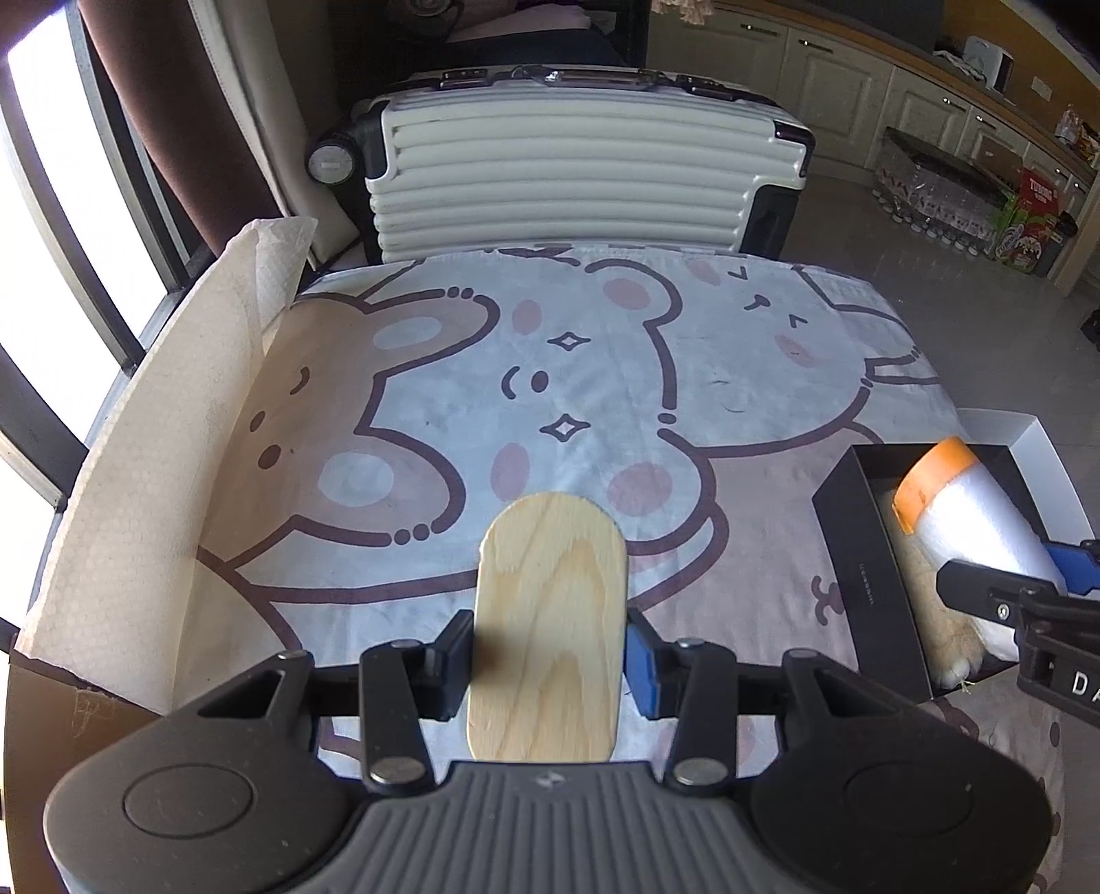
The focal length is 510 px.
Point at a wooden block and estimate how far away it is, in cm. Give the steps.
Pixel: (551, 619)
Edges: (474, 623), (624, 632)
Span in pixels = sqrt((624 - 474)**2 + (632 - 623)**2) = 150 px
Physical span ~ 4.0 cm
Distance from the camera = focal length * physical span / span in pixels = 510 * 4.0 / 150 = 13.6 cm
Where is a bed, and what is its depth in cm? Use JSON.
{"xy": [619, 386], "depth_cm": 41.2}
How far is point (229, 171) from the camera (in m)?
0.35
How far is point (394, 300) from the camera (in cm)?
47.9
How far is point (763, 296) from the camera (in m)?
0.49
